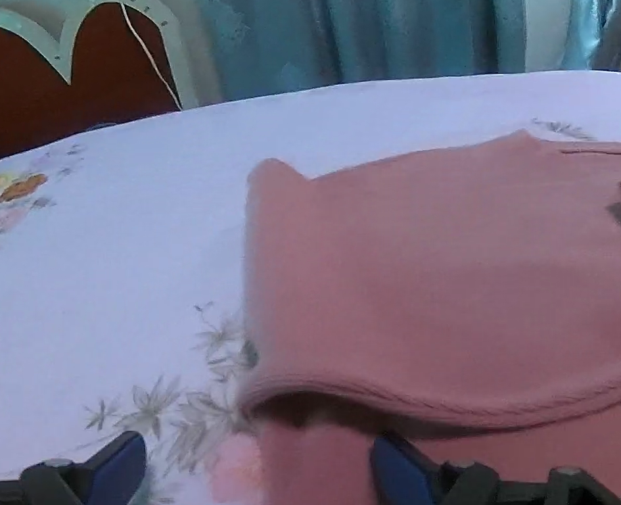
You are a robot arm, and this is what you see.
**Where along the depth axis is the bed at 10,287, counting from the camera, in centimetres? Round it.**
It's 30 centimetres away.

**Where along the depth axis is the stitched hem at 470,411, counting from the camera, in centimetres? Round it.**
It's 15 centimetres away.

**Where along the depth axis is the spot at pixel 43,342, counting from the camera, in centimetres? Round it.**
It's 24 centimetres away.

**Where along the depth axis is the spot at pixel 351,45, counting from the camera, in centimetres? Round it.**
It's 126 centimetres away.

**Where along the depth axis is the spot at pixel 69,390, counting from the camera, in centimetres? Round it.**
It's 20 centimetres away.

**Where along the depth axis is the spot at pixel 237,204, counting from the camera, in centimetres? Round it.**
It's 34 centimetres away.

